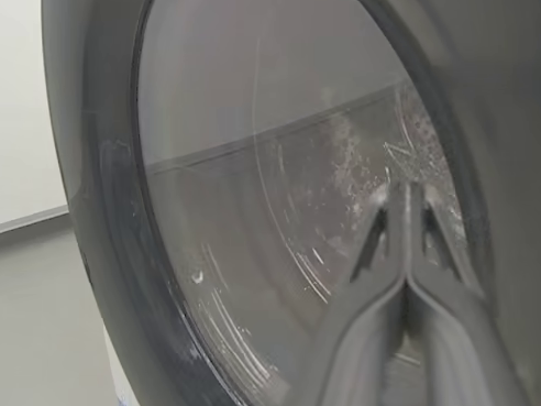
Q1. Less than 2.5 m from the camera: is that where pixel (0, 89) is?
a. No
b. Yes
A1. b

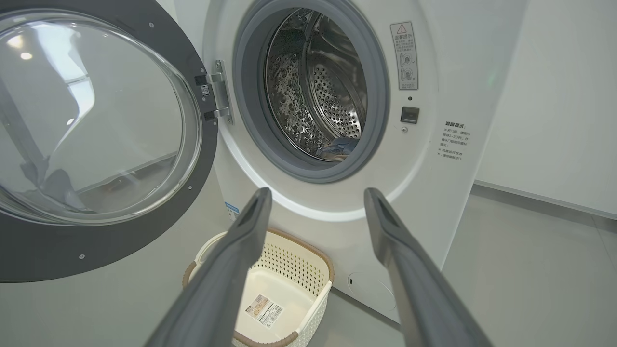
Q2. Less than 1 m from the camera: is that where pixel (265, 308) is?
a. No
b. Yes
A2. b

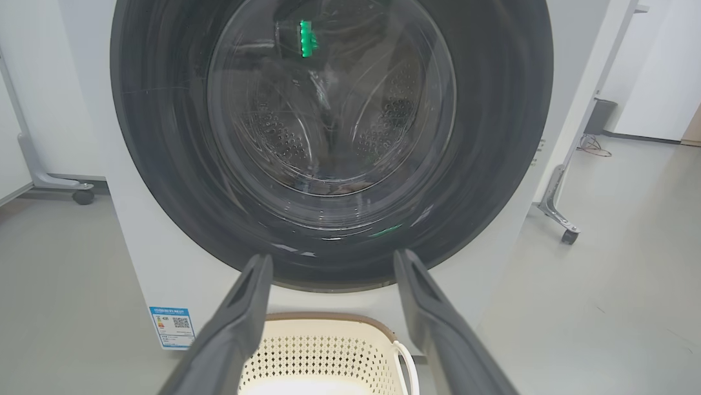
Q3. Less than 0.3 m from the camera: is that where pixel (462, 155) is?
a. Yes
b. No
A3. b

